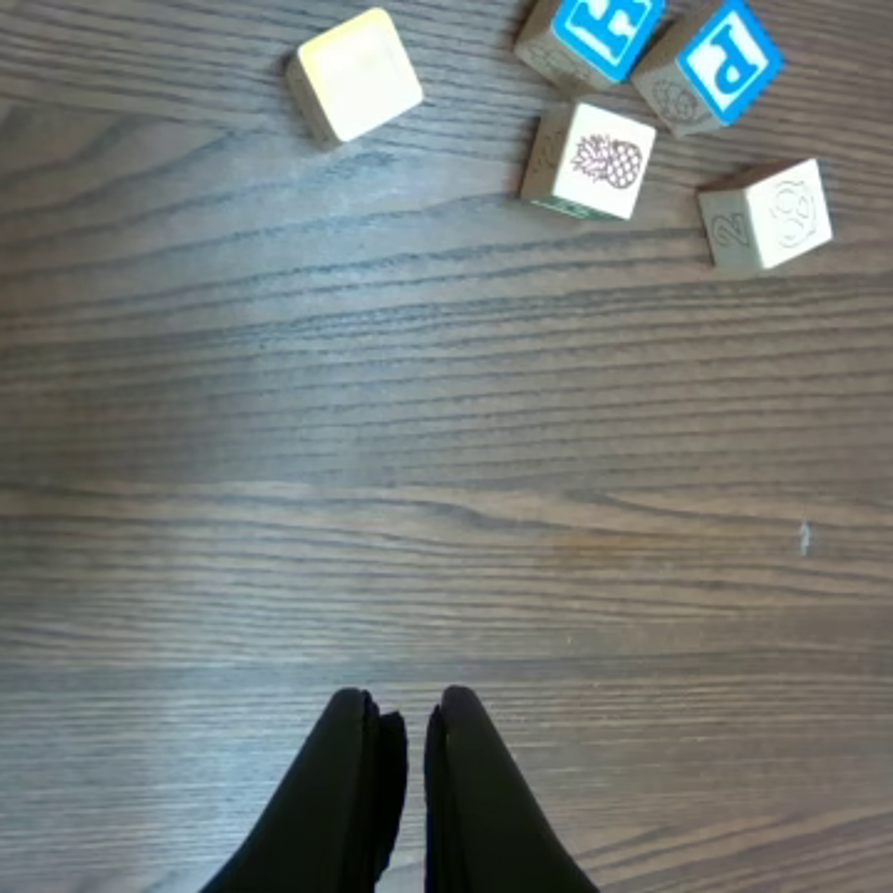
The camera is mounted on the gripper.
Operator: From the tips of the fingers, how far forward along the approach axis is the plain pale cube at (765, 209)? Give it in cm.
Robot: 21.8 cm
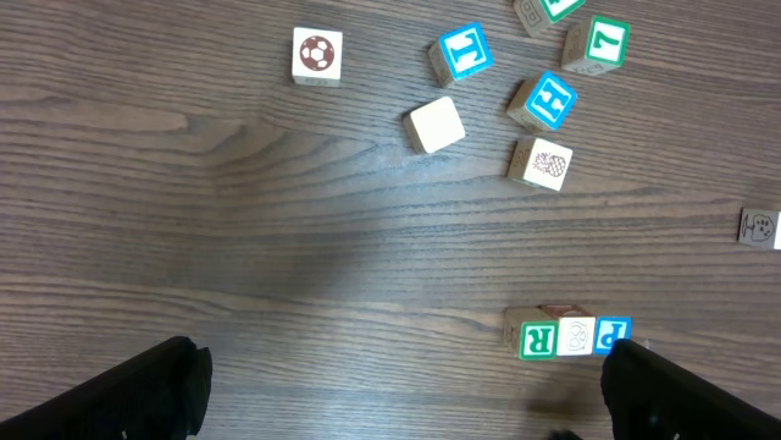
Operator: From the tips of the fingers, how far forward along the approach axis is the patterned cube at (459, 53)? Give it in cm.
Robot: 21.3 cm
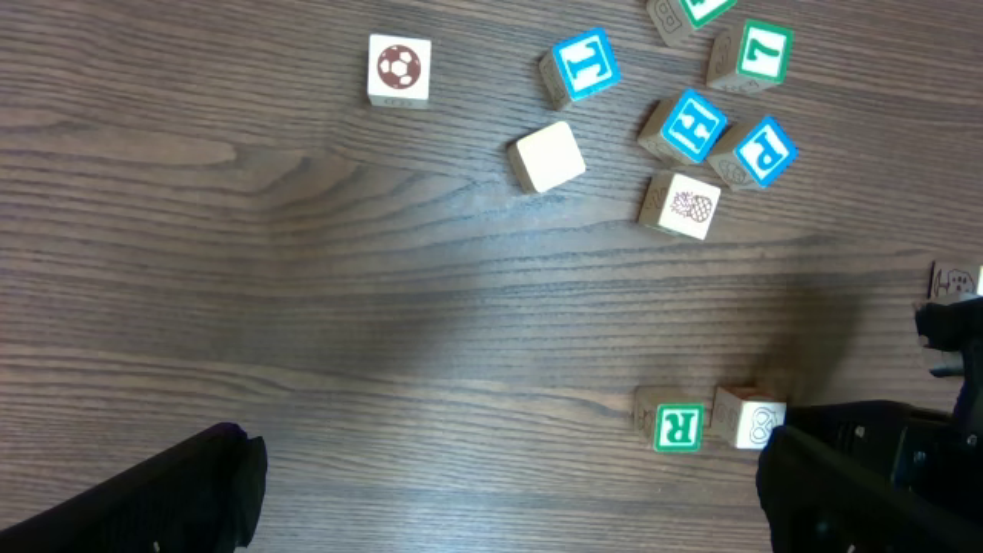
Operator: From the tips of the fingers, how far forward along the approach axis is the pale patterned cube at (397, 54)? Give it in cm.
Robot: 20.0 cm
